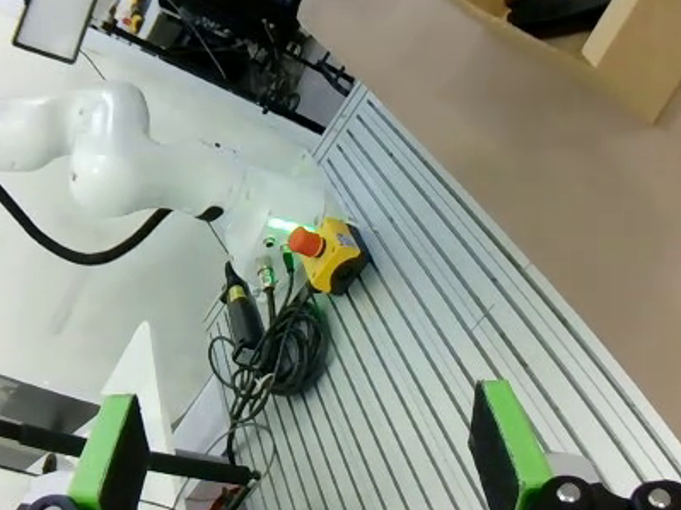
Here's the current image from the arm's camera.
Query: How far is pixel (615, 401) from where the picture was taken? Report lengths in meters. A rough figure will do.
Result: 0.51
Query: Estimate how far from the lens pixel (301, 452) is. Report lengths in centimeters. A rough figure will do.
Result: 85
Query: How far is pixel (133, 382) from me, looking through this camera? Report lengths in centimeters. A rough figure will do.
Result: 116
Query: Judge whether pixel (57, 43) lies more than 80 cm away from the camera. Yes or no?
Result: Yes
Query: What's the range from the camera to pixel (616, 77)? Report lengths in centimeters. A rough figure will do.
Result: 37
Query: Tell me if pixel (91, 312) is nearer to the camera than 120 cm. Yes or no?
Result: No
